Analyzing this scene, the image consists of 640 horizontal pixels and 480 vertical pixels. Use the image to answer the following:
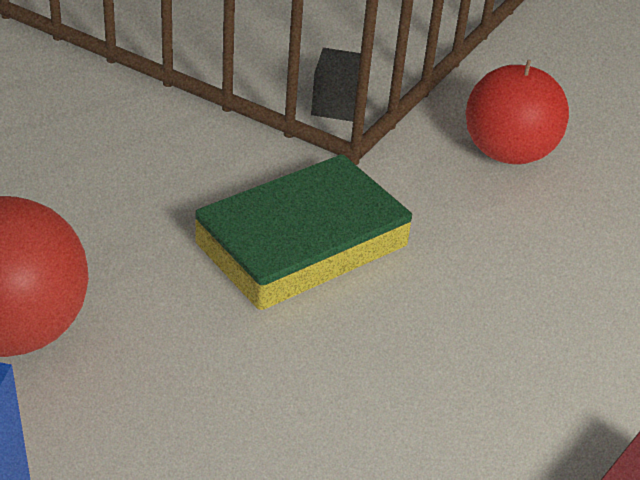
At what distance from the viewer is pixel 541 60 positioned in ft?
2.69

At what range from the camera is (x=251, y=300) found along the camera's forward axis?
599 mm

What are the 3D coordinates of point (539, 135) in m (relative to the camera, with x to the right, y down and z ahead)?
(0.136, -0.065, 0.681)

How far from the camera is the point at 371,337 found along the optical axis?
0.59 meters

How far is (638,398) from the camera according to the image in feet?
1.87

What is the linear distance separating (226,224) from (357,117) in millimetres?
122

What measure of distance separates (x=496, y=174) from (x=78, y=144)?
26.8 centimetres

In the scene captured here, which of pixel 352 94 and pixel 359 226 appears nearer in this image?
pixel 359 226

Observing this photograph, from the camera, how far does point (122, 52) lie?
0.76 metres

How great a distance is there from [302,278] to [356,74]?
0.18 meters

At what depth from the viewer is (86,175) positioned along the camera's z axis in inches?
26.65

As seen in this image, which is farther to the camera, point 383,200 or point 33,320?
point 383,200

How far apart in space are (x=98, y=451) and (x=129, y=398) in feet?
0.12

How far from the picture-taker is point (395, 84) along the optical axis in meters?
0.71

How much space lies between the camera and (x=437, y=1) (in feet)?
2.37

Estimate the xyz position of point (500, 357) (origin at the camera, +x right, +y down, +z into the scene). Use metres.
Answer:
(0.096, 0.062, 0.585)

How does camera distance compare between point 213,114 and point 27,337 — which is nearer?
point 27,337
